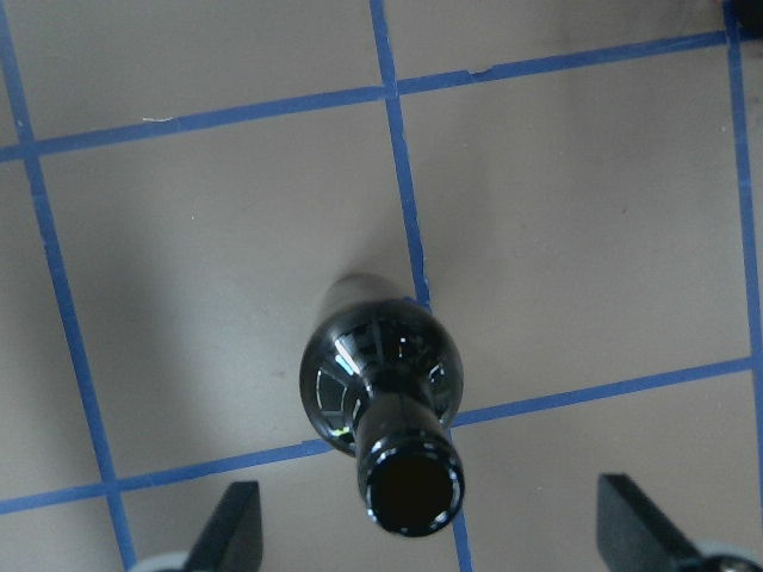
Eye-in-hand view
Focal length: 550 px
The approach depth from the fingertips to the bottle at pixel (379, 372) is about 5.3 cm.
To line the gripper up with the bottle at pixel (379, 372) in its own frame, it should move 1.4 cm to the left and 2.1 cm up.
